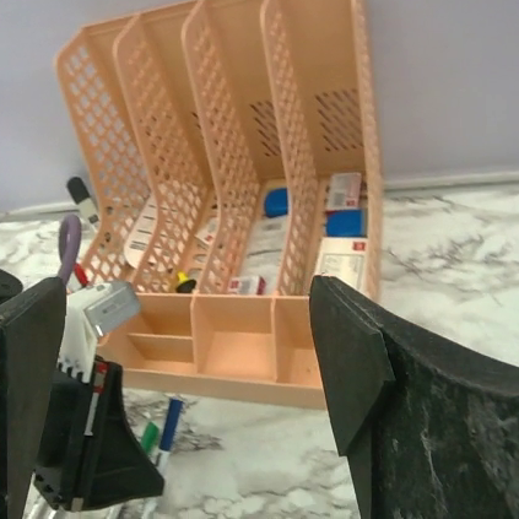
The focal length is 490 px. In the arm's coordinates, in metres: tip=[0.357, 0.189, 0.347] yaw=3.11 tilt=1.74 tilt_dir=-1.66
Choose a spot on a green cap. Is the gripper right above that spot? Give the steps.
Green cap: at (151, 432)
Spot straight below the gripper: below the image
Gap right in the image ≈ -0.155 m
Gap up in the image ≈ 0.128 m
Image right, in the arm's axes = (cos(yaw), sin(yaw)) = (cos(3.11), sin(3.11)) = (-1.000, 0.032)
Image up, in the arm's axes = (-sin(yaw), cos(yaw)) = (-0.032, -1.000)
Move = gap right · image right + gap up · image up = -0.155 · (-1.000, 0.032) + 0.128 · (-0.032, -1.000) = (0.151, -0.133) m
Goal = tip + move = (0.357, 0.189) + (0.151, -0.133) = (0.508, 0.056) m
Distance to move = √(0.151² + (-0.133)²) = 0.201 m
Lined up (within 0.02 m)? 0.201 ≥ 0.02, so no
